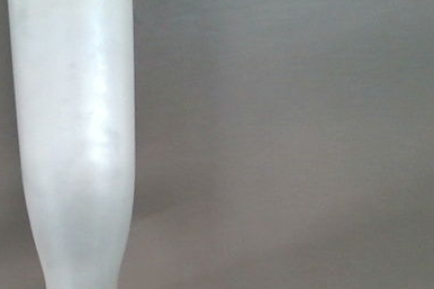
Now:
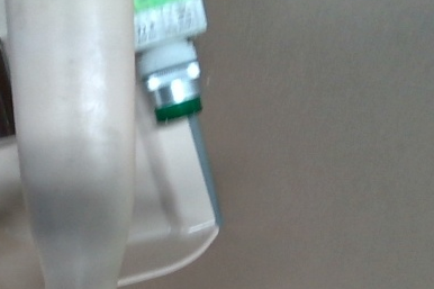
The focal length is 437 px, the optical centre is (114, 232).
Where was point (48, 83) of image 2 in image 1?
moved
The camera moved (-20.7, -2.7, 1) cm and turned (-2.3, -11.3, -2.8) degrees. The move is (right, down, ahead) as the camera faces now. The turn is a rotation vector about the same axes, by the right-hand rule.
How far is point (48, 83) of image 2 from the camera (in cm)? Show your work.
Match in image 1: it moved, so can't triangulate
Depth by eye ≈ 12.9 cm
